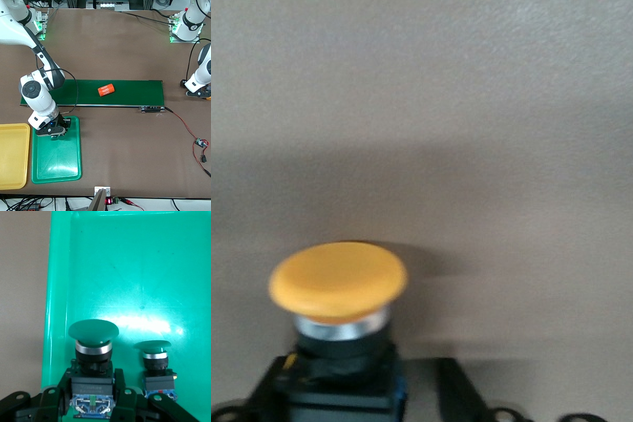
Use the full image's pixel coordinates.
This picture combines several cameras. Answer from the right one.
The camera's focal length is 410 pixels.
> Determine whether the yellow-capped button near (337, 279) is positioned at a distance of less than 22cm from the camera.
yes
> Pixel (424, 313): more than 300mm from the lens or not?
no
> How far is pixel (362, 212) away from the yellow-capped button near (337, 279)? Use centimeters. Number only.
2.9
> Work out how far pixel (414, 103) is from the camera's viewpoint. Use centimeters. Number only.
12.3
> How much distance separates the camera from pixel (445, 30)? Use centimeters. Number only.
11.8
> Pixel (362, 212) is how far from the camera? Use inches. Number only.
5.2
